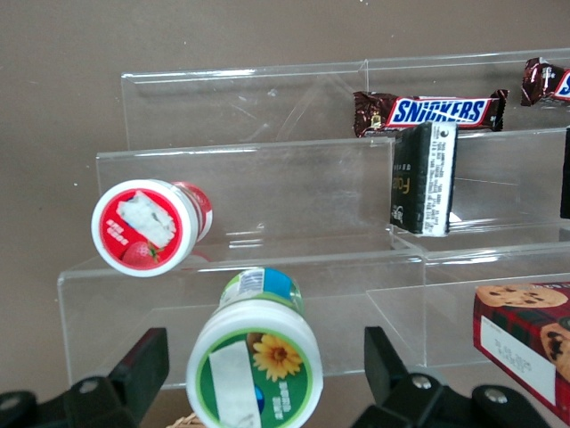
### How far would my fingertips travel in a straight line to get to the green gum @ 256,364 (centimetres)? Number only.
2.4

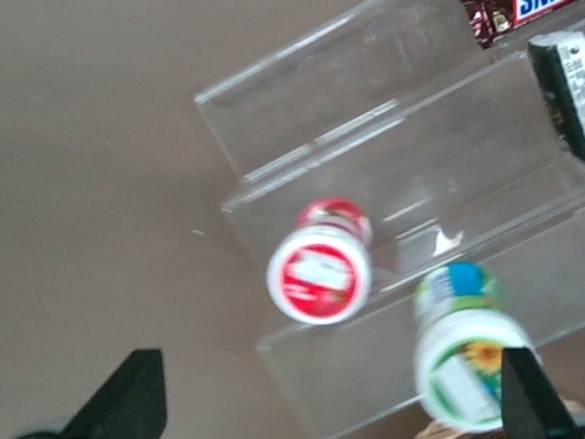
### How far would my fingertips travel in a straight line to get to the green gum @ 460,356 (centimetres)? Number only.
12.2

